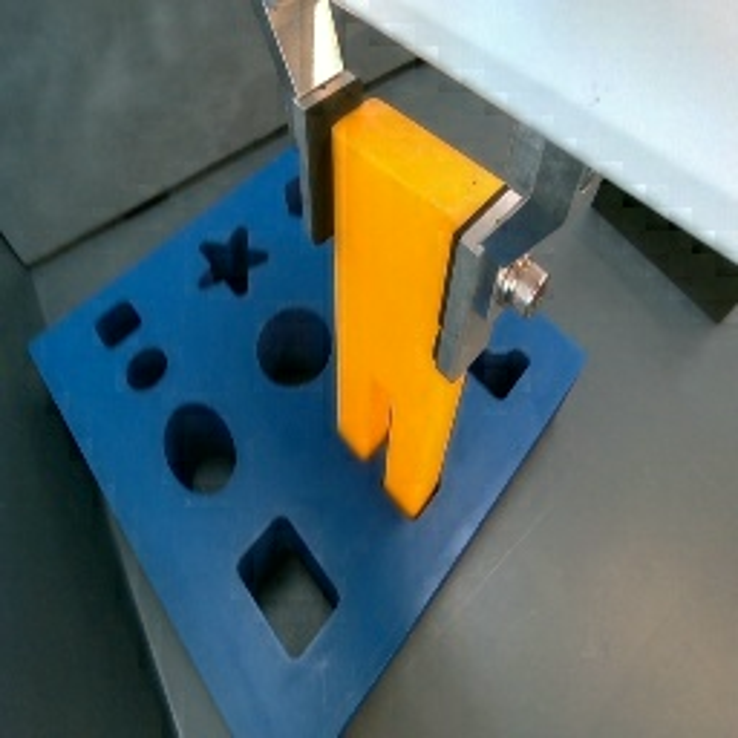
[request] Order pixel 508,713 and pixel 652,554 by distance to the camera: which is closest?
[reply] Pixel 508,713
[request] Order pixel 514,85 and pixel 641,209 by distance to the camera: which is closest?
[reply] Pixel 514,85
[request] Order pixel 419,632 and pixel 575,142 by distance to the camera: which is closest?
[reply] Pixel 575,142
